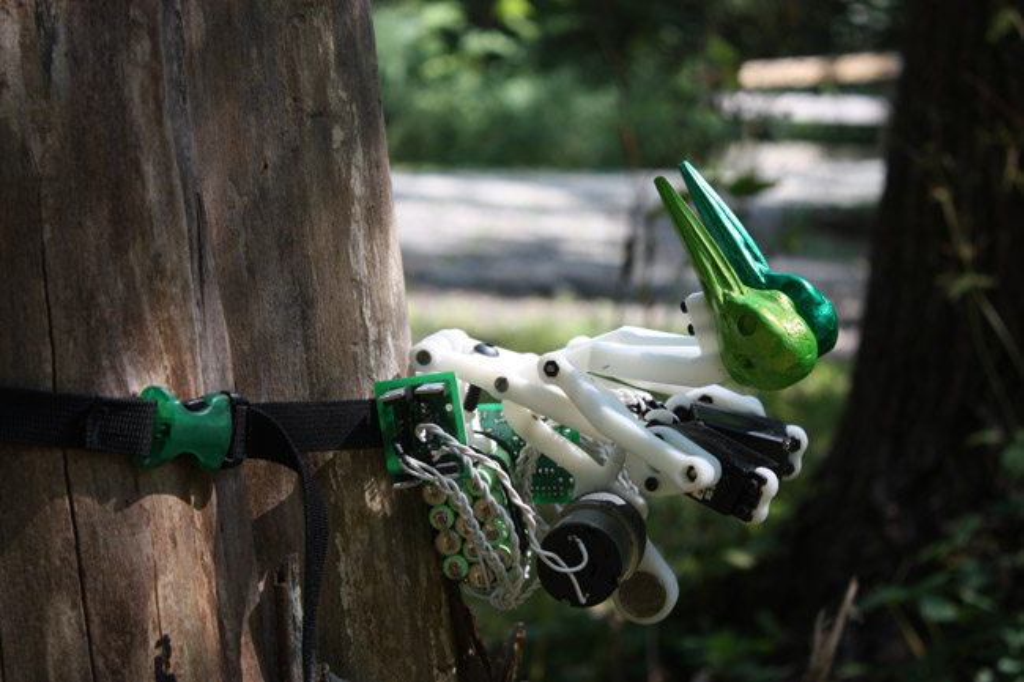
[request] Is the width of the green plastic buckle above 70 mm? (yes/no)
[reply] No.
[request] Give an estimate of the overall length of the green metallic bird head seen at 744,311. No need to be exact.
[reply] About 118 mm.
[request] Please compute the straight-line distance between the green metallic bird head seen at 744,311 and the green plastic buckle seen at 188,429. No need to be exact.
[reply] About 268 mm.
[request] Looking at the picture, what's the actual width of the black motor? No need to be exact.
[reply] About 46 mm.
[request] Please estimate the real-world length of the bird beak seen at 700,248, taking its longest visible dimension. No need to be exact.
[reply] About 65 mm.
